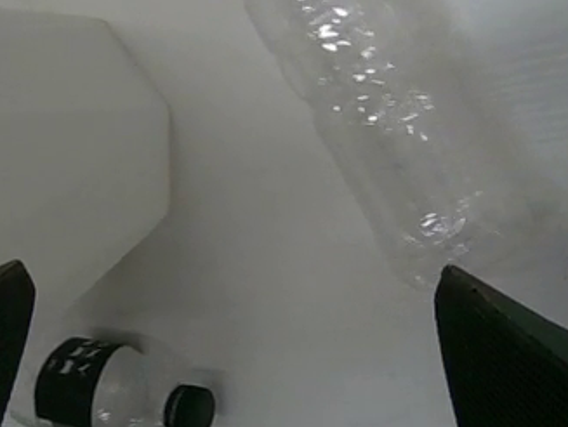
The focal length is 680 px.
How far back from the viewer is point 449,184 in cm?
32.6

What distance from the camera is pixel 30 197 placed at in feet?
0.885

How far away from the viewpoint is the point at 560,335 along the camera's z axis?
0.104 metres

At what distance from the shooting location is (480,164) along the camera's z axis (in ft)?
1.042

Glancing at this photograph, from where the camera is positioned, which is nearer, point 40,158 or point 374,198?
point 40,158

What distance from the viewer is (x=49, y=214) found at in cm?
28.1

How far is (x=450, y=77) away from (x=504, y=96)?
0.025 meters

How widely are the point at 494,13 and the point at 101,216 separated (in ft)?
0.658

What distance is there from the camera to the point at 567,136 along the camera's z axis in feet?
0.980

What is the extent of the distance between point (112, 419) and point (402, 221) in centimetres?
20.8

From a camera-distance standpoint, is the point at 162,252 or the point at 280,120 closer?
the point at 280,120

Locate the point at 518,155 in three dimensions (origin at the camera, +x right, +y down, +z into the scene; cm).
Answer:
(10.6, -2.6, 30.9)

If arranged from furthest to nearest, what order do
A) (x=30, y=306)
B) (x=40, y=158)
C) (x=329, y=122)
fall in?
(x=329, y=122)
(x=40, y=158)
(x=30, y=306)

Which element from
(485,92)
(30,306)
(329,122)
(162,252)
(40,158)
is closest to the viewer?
(30,306)

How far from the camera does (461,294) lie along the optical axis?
13.2 cm

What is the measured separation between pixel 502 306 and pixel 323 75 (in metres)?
0.231

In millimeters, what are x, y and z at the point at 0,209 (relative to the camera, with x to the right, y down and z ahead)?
(-107, -2, 253)

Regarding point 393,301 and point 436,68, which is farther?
point 393,301

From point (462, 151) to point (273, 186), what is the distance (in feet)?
0.331

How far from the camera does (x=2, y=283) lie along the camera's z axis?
0.430 feet

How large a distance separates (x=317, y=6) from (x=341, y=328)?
0.172m

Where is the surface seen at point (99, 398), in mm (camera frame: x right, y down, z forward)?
(-108, 109, 398)

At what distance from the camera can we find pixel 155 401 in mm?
405
